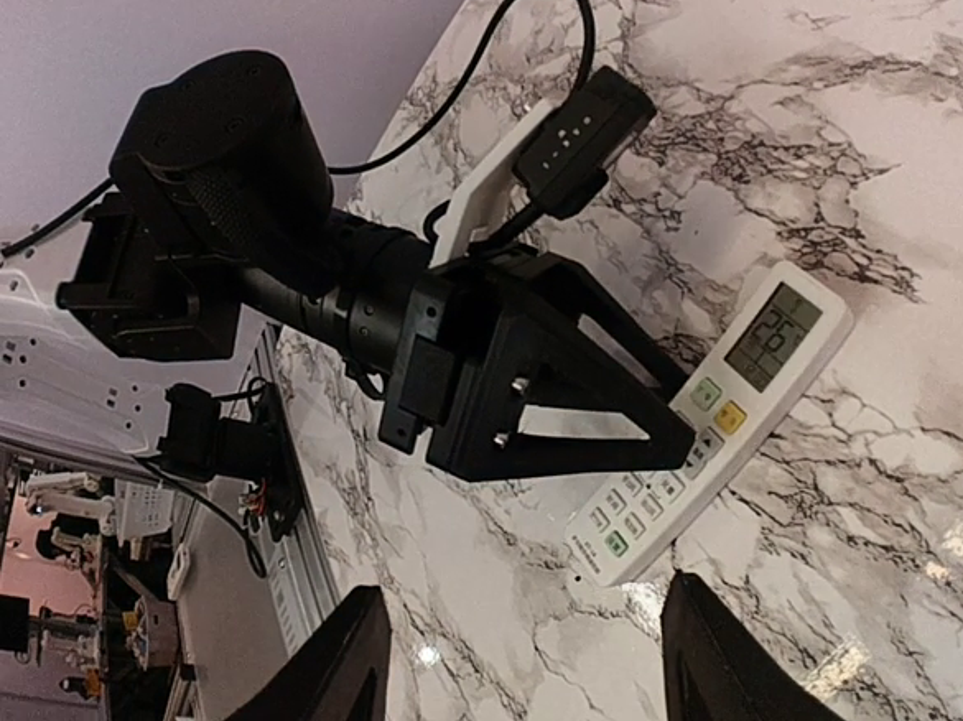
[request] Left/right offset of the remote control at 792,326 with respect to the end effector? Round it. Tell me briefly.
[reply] Maybe 10 centimeters right.
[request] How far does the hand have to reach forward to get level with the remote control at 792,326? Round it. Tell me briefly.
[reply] 11 centimeters or so.
